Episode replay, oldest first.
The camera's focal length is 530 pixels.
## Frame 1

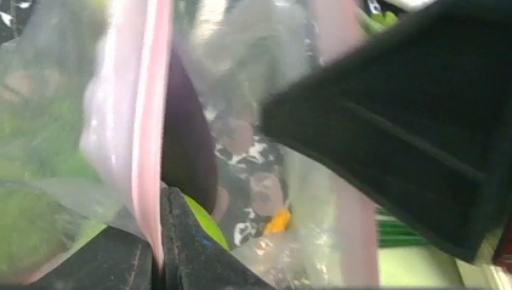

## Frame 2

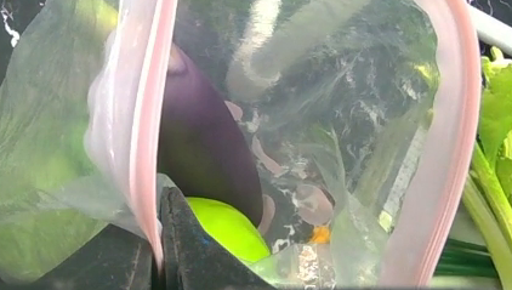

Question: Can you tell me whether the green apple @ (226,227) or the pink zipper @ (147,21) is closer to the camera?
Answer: pink zipper

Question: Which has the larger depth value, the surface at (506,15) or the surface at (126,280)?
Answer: surface at (506,15)

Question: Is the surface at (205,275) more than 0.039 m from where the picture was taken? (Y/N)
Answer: Y

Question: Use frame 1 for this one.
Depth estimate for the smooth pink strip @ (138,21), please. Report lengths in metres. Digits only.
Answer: 0.100

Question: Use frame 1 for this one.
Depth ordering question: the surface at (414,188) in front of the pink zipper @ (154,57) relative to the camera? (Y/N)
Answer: N

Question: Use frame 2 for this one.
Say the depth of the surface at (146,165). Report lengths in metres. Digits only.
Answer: 0.098

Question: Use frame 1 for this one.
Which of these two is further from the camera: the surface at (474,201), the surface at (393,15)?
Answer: surface at (393,15)

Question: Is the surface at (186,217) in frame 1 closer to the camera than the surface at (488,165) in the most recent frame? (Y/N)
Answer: Y

